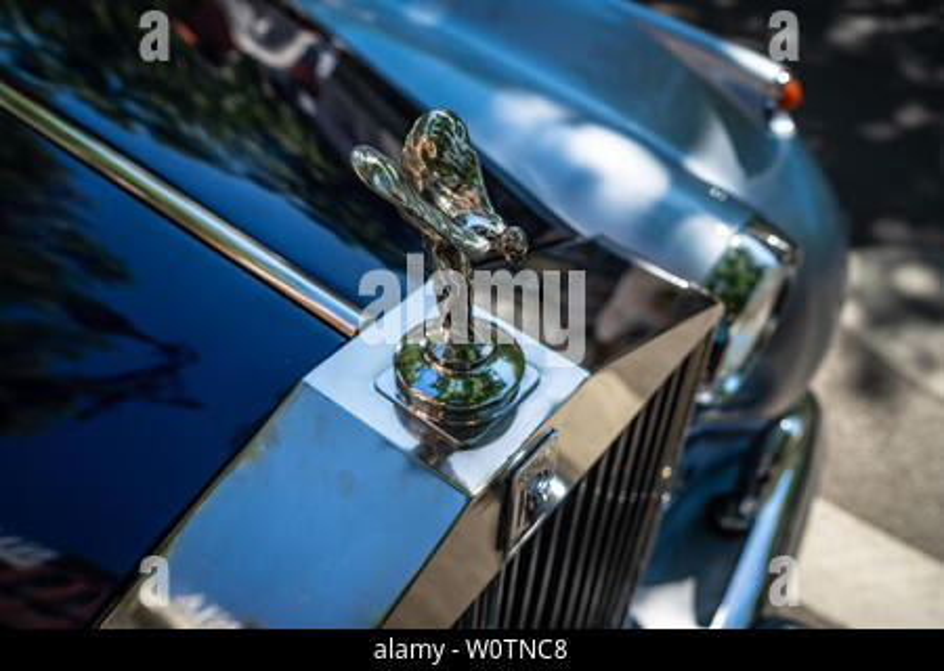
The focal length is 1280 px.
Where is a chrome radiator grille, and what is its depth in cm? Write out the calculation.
Pixel: (596, 527)
Opposite edges: (523, 628), (710, 342)
Size in pixels = √((710 - 523)² + (628 - 342)²) = 342 px
True size ≈ 18.3 cm
Depth = focal length × true size / size in pixels = 1280 × 18.3 / 342 = 68.5 cm
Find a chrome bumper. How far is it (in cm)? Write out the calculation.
Pixel: (731, 523)
Opposite edges: (672, 625), (806, 395)
Size in pixels = √((806 - 672)² + (625 - 395)²) = 266 px
True size ≈ 16.1 cm
Depth = focal length × true size / size in pixels = 1280 × 16.1 / 266 = 77.5 cm
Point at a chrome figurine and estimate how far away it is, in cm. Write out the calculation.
Pixel: (456, 235)
Opposite edges: (426, 114), (473, 428)
Size in pixels = √((473 - 426)² + (428 - 114)²) = 317 px
True size ≈ 13.4 cm
Depth = focal length × true size / size in pixels = 1280 × 13.4 / 317 = 54.1 cm
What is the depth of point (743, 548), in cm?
75.4
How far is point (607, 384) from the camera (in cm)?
59.4
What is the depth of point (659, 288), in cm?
64.0
